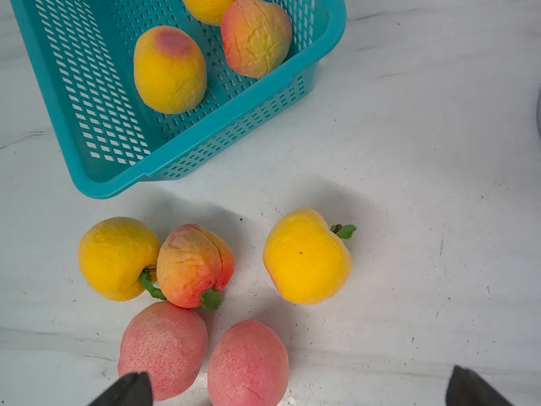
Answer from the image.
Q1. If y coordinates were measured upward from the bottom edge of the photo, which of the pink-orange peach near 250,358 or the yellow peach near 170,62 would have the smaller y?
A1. the pink-orange peach

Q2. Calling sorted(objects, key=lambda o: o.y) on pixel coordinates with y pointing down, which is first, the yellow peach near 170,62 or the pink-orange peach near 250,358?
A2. the yellow peach

